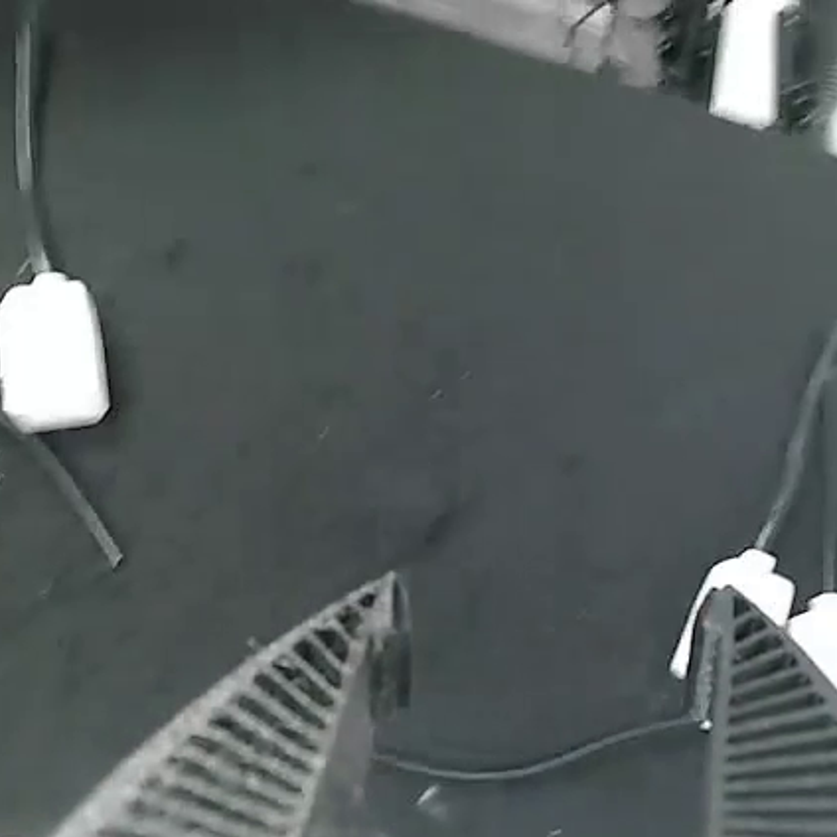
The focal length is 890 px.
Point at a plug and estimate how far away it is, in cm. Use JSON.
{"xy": [50, 354], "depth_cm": 31.8}
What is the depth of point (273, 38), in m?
0.384
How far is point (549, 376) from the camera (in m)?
0.369
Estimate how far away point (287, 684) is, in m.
0.102
